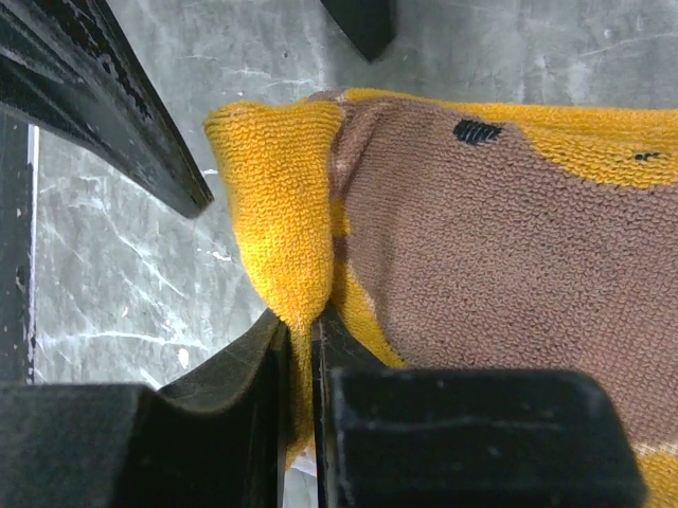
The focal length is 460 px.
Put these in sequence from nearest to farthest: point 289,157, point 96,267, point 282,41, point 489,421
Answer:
point 489,421
point 289,157
point 282,41
point 96,267

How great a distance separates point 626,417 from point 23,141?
0.330 meters

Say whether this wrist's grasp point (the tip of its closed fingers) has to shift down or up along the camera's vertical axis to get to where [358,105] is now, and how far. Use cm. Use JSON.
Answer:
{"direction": "up", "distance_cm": 6.1}

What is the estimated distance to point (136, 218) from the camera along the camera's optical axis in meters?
0.223

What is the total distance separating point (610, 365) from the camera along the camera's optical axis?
104 mm

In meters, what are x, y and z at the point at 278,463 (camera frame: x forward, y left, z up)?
(0.089, 0.012, -0.041)

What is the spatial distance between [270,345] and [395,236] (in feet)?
0.161

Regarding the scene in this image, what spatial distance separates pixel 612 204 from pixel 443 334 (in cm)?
4.9

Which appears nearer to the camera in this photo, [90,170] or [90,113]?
[90,113]

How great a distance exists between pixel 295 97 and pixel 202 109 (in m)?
0.050

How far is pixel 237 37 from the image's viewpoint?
0.187 metres

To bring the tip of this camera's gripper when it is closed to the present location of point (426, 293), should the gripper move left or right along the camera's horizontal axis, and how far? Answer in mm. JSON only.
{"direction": "right", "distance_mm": 34}

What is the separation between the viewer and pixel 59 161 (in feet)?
0.844

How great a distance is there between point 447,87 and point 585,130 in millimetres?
47

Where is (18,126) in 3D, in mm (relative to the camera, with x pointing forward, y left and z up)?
(279, 202, 80)

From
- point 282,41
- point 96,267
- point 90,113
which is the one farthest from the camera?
point 96,267

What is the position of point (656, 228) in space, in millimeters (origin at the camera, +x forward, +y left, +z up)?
(97, -66, 5)

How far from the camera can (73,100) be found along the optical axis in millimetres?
93

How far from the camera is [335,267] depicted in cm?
13.9

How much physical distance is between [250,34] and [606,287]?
0.158m

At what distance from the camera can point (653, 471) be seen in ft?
0.328

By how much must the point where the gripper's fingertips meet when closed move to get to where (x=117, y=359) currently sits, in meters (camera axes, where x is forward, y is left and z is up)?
(0.083, 0.104, -0.036)

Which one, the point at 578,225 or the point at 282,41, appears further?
the point at 282,41

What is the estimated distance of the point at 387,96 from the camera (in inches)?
5.26

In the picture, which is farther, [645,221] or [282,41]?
[282,41]

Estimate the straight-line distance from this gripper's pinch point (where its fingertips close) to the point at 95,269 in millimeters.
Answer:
151

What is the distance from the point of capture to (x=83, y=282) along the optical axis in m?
0.247
